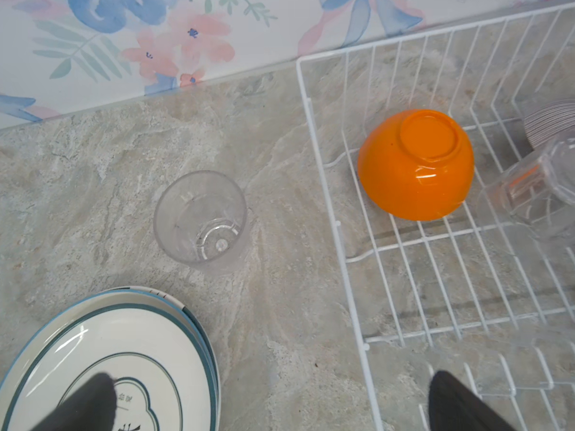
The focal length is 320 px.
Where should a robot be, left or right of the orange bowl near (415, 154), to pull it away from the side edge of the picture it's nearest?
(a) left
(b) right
a

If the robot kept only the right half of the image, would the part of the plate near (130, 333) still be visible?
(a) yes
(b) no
b

